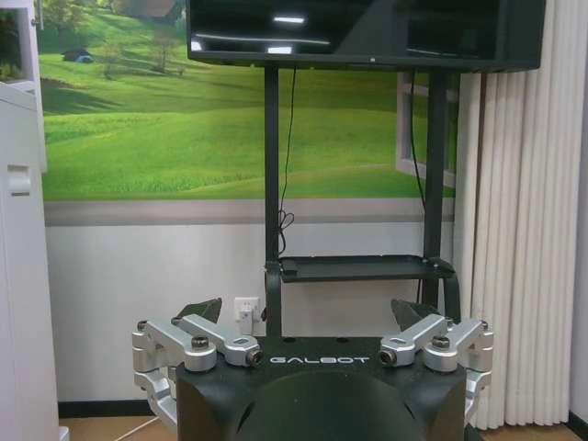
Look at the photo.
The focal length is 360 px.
1. Estimate how far from the lens the spot at (367,148) is. In feet, please.
about 4.0 ft
2. Find the real distance, not the image one, between the spot at (172,167) and the spot at (151,271). In feet, please.
about 1.2 ft
3. From the camera's point of view, is the spot at (172,167) more than 6.3 ft away?
no
4. Need depth of the spot at (58,354) from the camera. In feet, please.
about 4.0 ft
5. Depth estimate for the spot at (60,415), please. In feet, please.
about 4.0 ft
